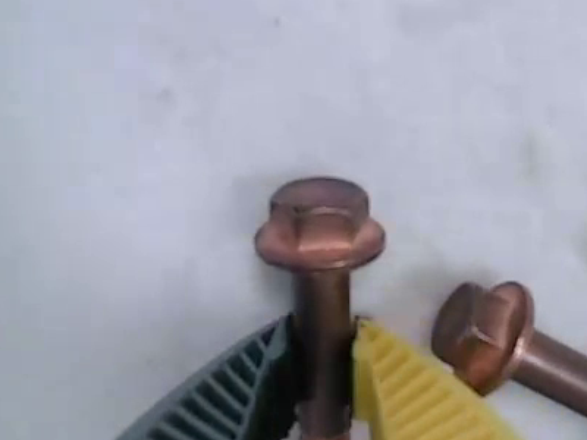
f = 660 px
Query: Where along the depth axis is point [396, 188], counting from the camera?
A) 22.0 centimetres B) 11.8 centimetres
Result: B
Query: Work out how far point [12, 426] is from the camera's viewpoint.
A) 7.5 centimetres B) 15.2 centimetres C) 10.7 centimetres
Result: B
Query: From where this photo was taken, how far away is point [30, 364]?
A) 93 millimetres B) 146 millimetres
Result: B
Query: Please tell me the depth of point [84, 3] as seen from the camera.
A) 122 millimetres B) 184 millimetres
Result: A
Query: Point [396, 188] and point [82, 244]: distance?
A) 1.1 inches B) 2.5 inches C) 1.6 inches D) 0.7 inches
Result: B
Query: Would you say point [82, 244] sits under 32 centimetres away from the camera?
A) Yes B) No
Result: A
